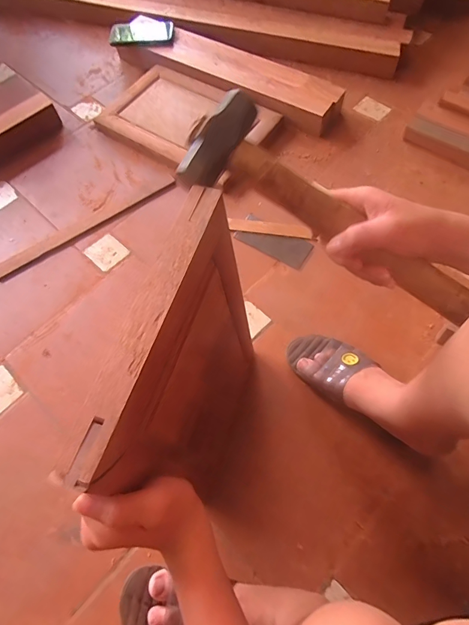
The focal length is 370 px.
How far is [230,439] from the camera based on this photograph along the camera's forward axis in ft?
1.899

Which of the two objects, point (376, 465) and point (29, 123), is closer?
point (376, 465)

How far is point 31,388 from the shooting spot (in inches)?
24.89

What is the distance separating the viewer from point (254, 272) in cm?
73.0

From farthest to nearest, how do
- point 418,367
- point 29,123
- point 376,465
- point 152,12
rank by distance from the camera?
point 152,12, point 29,123, point 418,367, point 376,465

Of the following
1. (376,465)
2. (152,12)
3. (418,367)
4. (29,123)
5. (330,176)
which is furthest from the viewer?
(152,12)

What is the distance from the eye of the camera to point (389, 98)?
878mm

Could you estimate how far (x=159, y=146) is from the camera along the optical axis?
819 millimetres

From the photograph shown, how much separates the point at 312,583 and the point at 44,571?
1.219ft

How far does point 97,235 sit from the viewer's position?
76.4cm

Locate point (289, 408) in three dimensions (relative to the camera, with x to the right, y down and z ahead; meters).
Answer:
(0.089, 0.155, 0.606)

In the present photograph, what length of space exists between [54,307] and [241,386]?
38.4 cm

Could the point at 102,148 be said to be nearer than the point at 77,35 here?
Yes

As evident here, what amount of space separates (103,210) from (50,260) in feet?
0.488

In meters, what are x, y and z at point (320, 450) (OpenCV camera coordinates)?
(0.133, 0.213, 0.577)

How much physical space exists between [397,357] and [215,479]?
1.163 feet

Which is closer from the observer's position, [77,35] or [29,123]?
[29,123]

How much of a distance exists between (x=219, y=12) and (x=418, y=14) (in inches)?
19.38

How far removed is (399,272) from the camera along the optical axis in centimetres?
34.6

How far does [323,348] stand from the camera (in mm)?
616

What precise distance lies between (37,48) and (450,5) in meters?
1.104

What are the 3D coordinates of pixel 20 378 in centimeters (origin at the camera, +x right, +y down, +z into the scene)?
(-36.6, 11.2, 64.1)

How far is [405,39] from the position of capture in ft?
2.891
